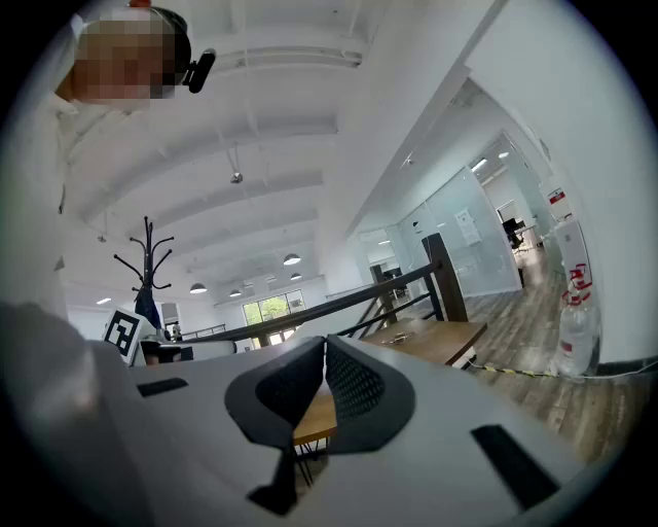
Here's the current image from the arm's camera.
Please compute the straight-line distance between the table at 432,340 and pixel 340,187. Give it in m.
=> Roughly 2.81 metres.
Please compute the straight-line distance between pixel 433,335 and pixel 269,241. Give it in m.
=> Roughly 5.21 metres.
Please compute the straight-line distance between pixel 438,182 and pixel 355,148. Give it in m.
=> Roughly 2.01 metres.
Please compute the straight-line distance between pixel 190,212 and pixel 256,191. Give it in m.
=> Roughly 1.59 metres.
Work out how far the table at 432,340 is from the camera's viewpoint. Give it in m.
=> Roughly 0.59 metres.
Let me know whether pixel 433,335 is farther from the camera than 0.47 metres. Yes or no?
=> Yes.
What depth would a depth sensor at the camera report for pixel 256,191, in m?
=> Roughly 3.11 metres.
